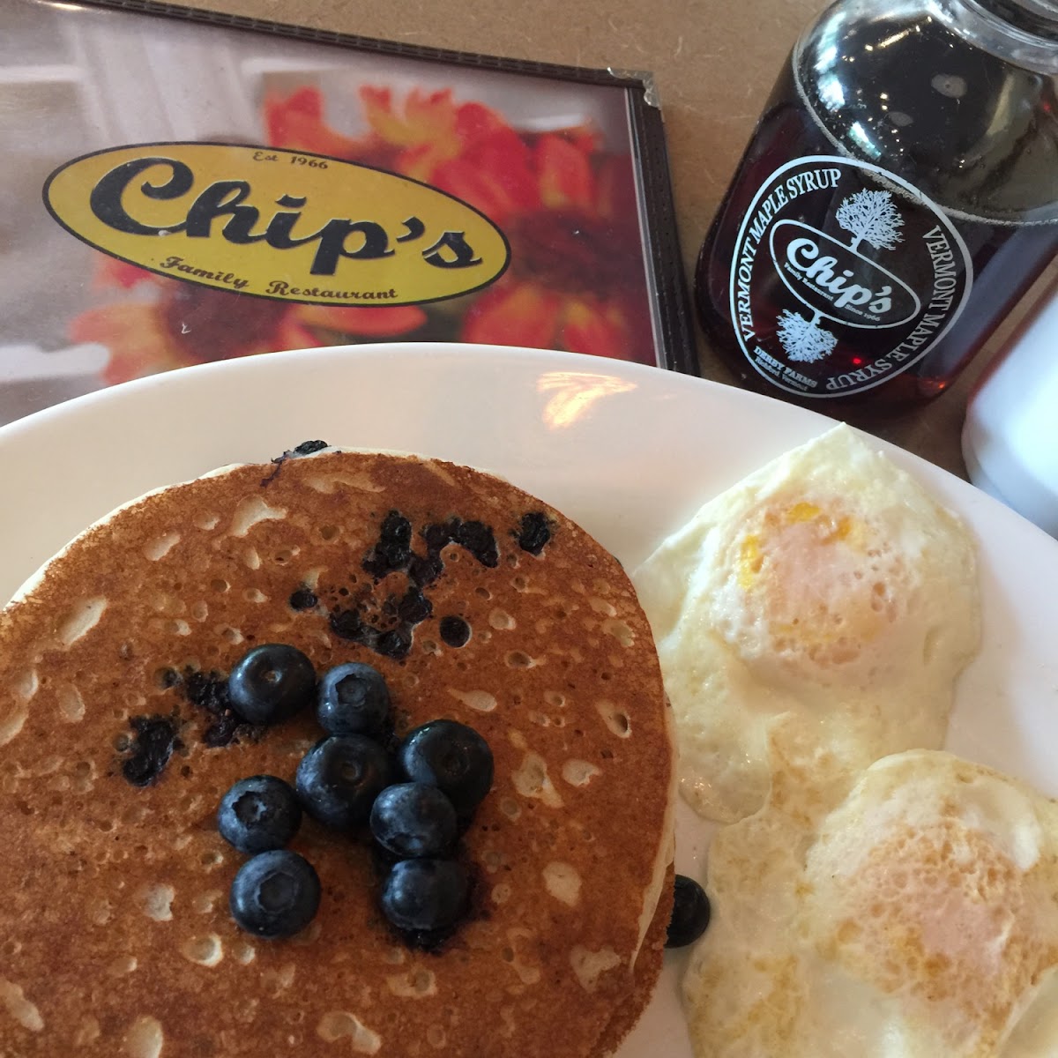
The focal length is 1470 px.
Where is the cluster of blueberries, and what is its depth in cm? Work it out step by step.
Location: (350, 798)
Edge pixels: (247, 654), (450, 929)
Span in pixels = sqrt((450 - 247)^2 + (929 - 654)^2) = 342 px
Physical span ≈ 5.7 cm
Depth = focal length * physical span / span in pixels = 1470 * 5.7 / 342 = 24.5 cm
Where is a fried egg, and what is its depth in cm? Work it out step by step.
Location: (810, 619)
Edge pixels: (681, 784), (919, 486)
Span in pixels = sqrt((919 - 681)^2 + (784 - 486)^2) = 381 px
Physical span ≈ 7.8 cm
Depth = focal length * physical span / span in pixels = 1470 * 7.8 / 381 = 30.1 cm
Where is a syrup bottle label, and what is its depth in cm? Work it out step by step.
Location: (842, 277)
Edge pixels: (753, 364), (925, 197)
Span in pixels = sqrt((925 - 753)^2 + (364 - 197)^2) = 240 px
Physical span ≈ 5.0 cm
Depth = focal length * physical span / span in pixels = 1470 * 5.0 / 240 = 30.6 cm
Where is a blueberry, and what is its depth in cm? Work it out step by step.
Location: (343, 779)
Edge pixels: (310, 815), (376, 741)
Span in pixels = sqrt((376 - 310)^2 + (815 - 741)^2) = 99 px
Physical span ≈ 1.6 cm
Depth = focal length * physical span / span in pixels = 1470 * 1.6 / 99 = 23.8 cm
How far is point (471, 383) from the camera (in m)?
0.321
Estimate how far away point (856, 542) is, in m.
0.302
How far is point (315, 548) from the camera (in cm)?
27.4
